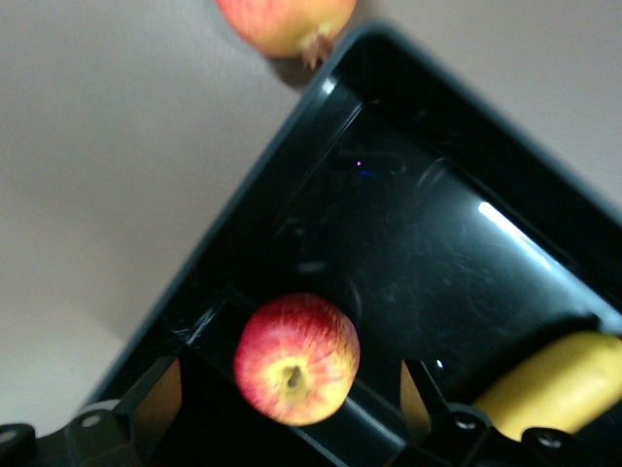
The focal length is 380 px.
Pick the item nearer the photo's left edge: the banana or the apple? The apple
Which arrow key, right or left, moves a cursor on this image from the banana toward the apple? Left
